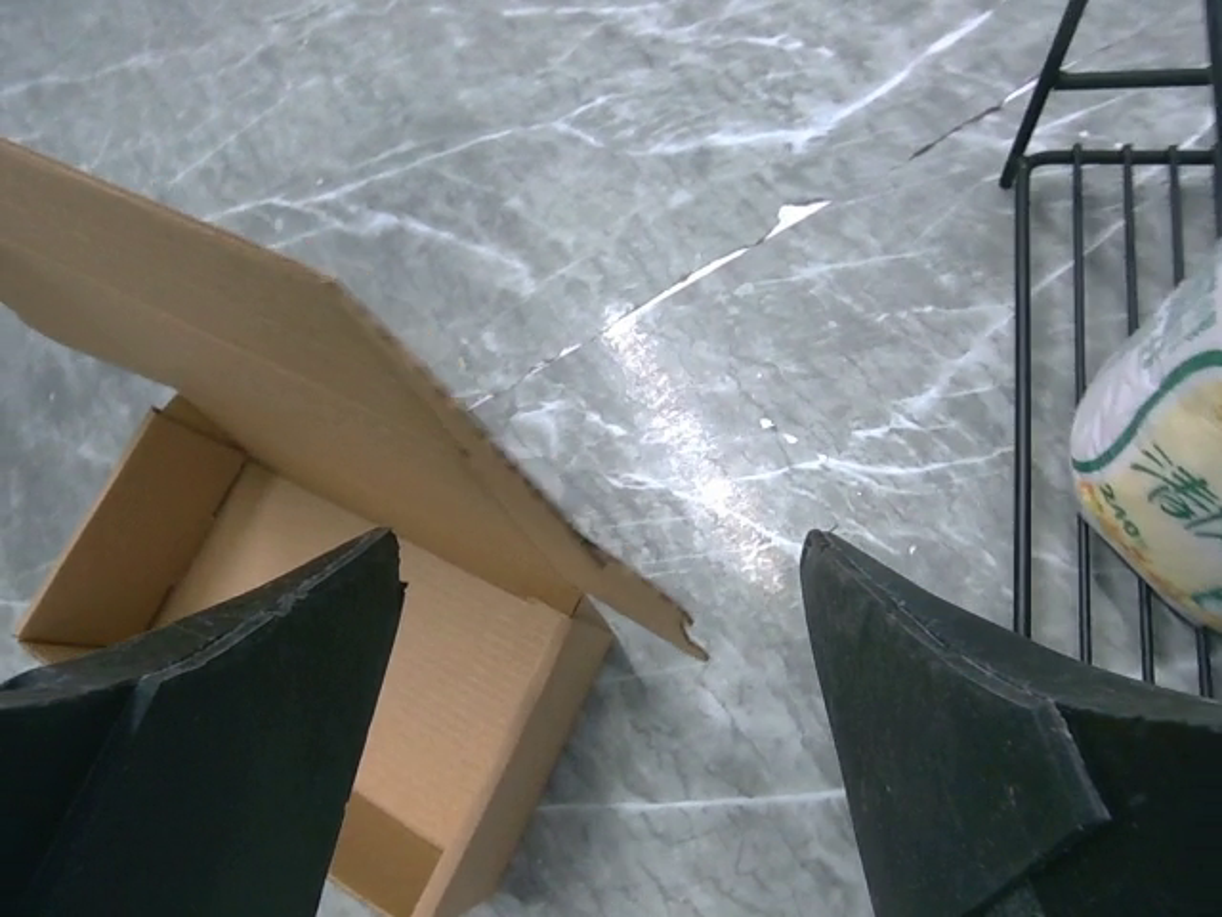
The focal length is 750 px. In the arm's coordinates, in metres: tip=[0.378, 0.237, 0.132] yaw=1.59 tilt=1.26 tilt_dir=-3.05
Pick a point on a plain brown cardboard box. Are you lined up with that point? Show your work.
Plain brown cardboard box: at (447, 788)
Spot straight below the gripper: (683, 632)
Error right in the picture ≈ -0.082 m
Error up in the picture ≈ -0.050 m
Picture right, in the arm's axes = (cos(yaw), sin(yaw)) = (cos(1.59), sin(1.59)) = (-0.019, 1.000)
Picture up, in the arm's axes = (-sin(yaw), cos(yaw)) = (-1.000, -0.019)
Move = error right · picture right + error up · picture up = -0.082 · (-0.019, 1.000) + (-0.050) · (-1.000, -0.019) = (0.052, -0.081) m
Goal = tip + move = (0.378, 0.237) + (0.052, -0.081) = (0.430, 0.156) m
Length of the move = √(0.052² + (-0.081)²) = 0.096 m
Lined up (within 0.02 m)? 0.096 ≥ 0.02, so no
